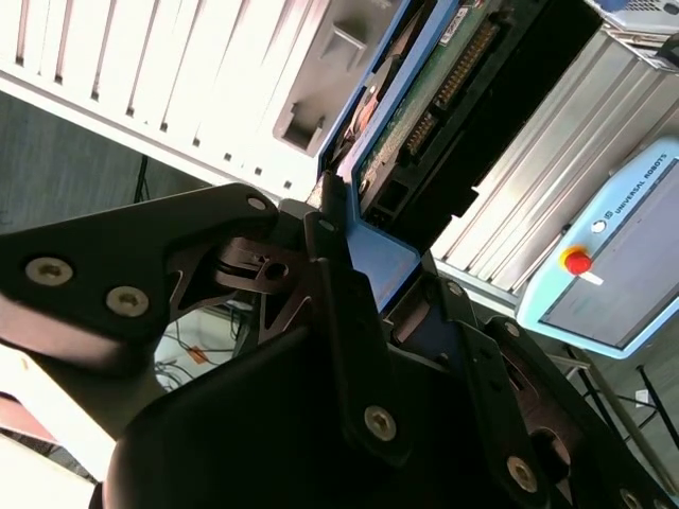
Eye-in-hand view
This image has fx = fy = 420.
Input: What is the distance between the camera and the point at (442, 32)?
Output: 13.2 cm
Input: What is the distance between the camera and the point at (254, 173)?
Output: 52.0 cm
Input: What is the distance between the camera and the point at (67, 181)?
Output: 139.6 cm
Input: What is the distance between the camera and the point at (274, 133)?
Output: 48.3 cm
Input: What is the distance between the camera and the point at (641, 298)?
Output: 58.3 cm
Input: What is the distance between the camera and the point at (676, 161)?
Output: 47.5 cm
